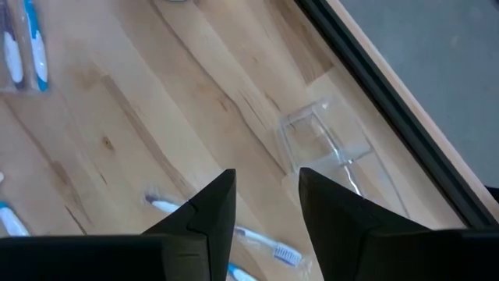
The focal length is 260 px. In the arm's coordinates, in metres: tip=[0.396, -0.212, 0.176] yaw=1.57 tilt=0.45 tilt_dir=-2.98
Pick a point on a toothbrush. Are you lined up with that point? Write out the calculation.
Toothbrush: at (35, 35)
Going straight down, the gripper lands at: (270, 169)
Offset right in the image ≈ -0.276 m
Offset up in the image ≈ 0.156 m
Image right, in the arm's axes = (cos(yaw), sin(yaw)) = (cos(1.57), sin(1.57)) = (0.001, 1.000)
Image up, in the arm's axes = (-sin(yaw), cos(yaw)) = (-1.000, 0.001)
Move = offset right · image right + offset up · image up = -0.276 · (0.001, 1.000) + 0.156 · (-1.000, 0.001) = (-0.156, -0.276) m
Goal = tip + move = (0.396, -0.212) + (-0.156, -0.276) = (0.240, -0.488) m
Length of the move = √((-0.156)² + (-0.276)²) = 0.317 m
Lined up (within 0.02 m)? 0.317 ≥ 0.02, so no
